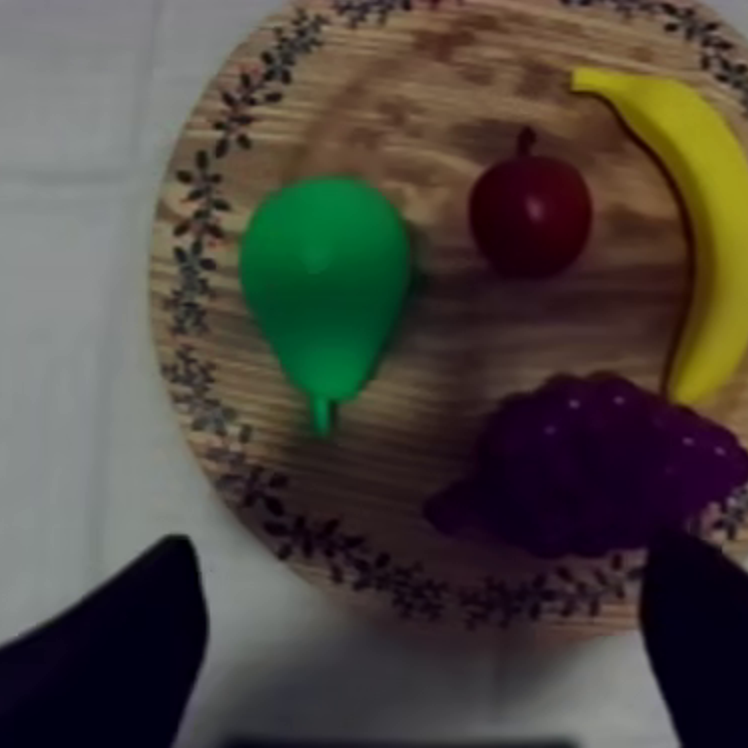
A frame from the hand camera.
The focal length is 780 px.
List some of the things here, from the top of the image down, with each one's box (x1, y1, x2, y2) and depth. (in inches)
- red apple: [470, 128, 592, 278], 10.7 in
- green pear: [240, 178, 412, 436], 10.1 in

